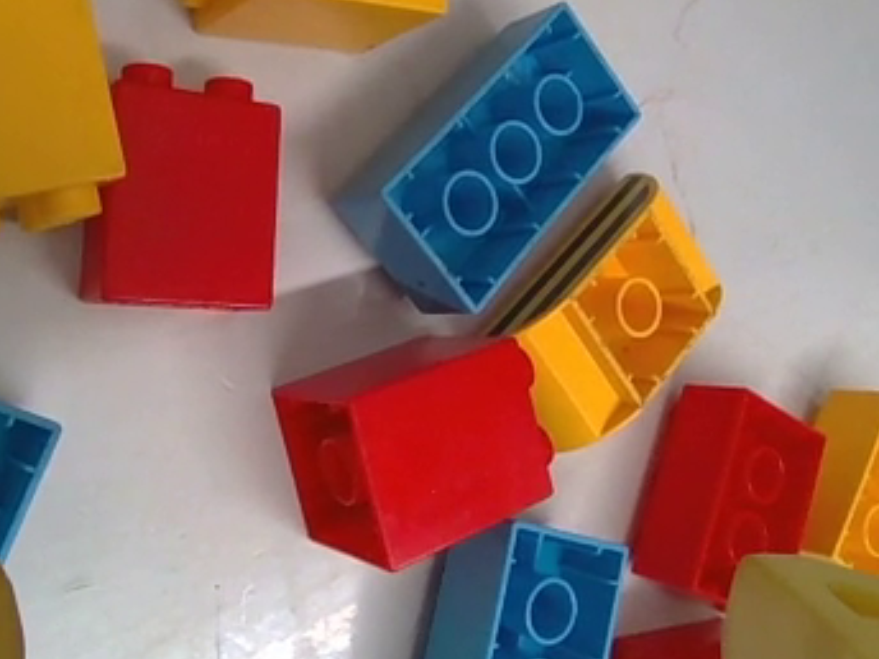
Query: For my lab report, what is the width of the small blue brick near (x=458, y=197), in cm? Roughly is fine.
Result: 4
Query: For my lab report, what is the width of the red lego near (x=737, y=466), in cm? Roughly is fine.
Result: 4
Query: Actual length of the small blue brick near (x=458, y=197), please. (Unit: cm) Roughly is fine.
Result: 7
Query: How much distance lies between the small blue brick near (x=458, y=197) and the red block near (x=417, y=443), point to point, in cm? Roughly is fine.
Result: 5
